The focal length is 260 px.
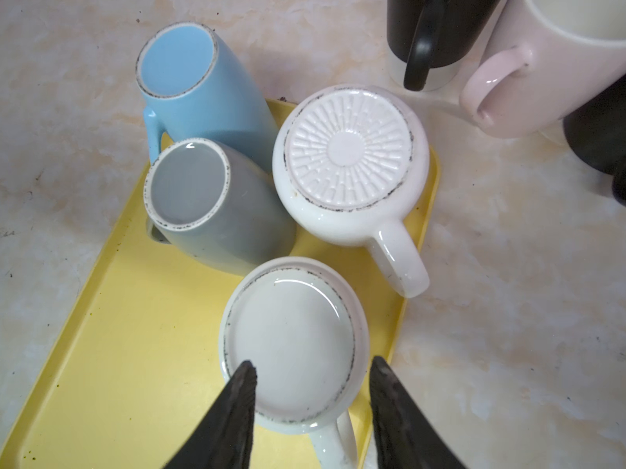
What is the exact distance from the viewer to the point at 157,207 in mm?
143

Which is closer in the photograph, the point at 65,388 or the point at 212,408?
the point at 212,408

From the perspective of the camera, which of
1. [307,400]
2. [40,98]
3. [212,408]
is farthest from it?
[40,98]

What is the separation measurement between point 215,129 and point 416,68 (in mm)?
142

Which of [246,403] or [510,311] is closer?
[246,403]

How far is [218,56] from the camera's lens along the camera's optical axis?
15.9 centimetres

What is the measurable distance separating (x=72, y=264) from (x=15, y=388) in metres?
0.112

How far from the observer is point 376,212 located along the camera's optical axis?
140 mm

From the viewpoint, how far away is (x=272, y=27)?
29.3 centimetres

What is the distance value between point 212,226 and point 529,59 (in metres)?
0.200

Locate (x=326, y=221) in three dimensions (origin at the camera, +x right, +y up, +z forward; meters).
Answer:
(0.007, 0.007, 0.145)

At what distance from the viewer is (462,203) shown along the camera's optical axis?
0.221m

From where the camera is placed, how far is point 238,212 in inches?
5.84

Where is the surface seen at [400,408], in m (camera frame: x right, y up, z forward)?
(0.023, -0.042, 0.071)

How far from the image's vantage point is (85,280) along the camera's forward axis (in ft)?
0.851

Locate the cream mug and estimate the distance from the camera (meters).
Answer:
[295,341], 0.139 meters

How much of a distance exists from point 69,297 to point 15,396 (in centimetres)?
9.0

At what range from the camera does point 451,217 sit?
220 mm
